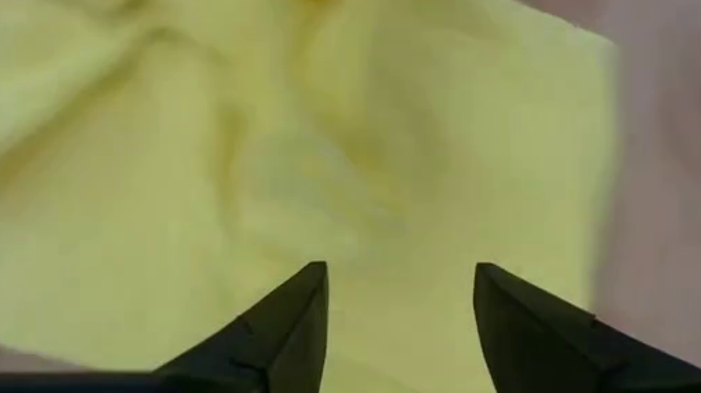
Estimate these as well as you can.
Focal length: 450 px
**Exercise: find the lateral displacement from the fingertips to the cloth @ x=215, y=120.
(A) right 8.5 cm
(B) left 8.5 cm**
(B)

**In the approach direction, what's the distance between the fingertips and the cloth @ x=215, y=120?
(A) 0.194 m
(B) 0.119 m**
(B)

